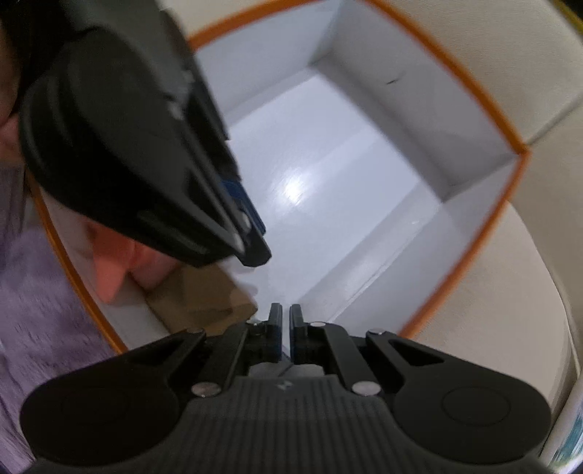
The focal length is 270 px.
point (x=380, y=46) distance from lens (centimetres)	18
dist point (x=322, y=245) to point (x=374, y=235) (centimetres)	5
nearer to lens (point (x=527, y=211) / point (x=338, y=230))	point (x=338, y=230)
